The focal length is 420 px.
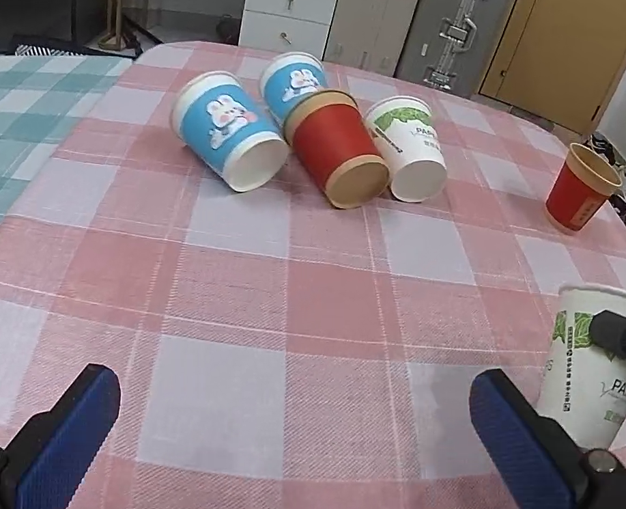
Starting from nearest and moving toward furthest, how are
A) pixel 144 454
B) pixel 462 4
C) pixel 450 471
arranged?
pixel 144 454
pixel 450 471
pixel 462 4

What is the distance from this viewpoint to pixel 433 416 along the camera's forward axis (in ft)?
0.78

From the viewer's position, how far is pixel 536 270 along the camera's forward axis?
0.36 metres

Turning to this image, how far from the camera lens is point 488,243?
0.37 metres

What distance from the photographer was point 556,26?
207.9cm

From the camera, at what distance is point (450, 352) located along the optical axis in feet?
0.90

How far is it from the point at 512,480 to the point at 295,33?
6.012 ft

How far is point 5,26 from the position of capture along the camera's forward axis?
1.39 meters

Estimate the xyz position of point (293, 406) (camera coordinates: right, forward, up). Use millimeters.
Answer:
(-11, 224, -85)

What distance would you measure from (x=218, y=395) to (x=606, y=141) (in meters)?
3.17

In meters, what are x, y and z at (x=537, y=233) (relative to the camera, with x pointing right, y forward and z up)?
(0.244, 0.410, 0.022)

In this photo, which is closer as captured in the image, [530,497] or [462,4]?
[530,497]

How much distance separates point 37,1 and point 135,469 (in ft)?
6.76

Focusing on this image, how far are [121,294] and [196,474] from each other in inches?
4.85

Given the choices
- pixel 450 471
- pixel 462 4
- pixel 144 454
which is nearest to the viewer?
pixel 144 454

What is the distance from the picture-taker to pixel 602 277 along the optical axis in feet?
1.28

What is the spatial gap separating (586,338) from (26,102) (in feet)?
2.50

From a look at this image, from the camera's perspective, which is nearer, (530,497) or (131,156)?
(530,497)

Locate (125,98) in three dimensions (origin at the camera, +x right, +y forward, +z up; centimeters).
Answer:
(-20.8, 41.4, 17.5)

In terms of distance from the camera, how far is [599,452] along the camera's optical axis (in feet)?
0.23

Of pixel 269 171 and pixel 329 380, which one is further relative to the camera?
pixel 269 171

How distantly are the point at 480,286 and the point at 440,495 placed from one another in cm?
18.0

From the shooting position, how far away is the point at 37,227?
264mm
